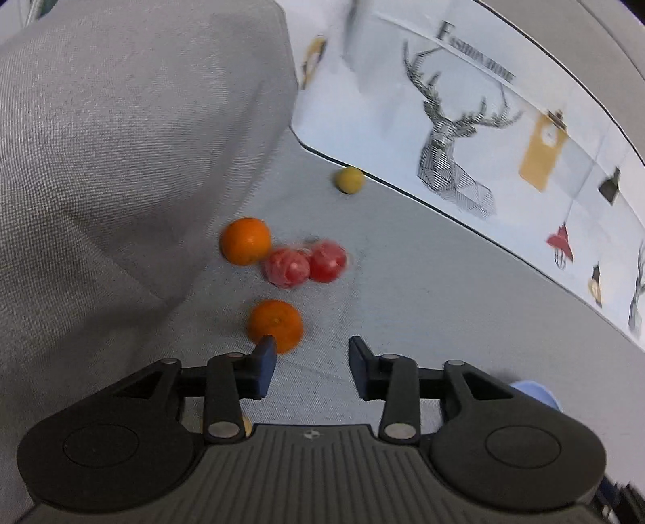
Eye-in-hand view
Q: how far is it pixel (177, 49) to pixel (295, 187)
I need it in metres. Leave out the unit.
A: 0.173
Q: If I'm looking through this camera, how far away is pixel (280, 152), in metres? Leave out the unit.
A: 0.267
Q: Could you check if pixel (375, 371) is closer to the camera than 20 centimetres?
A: yes
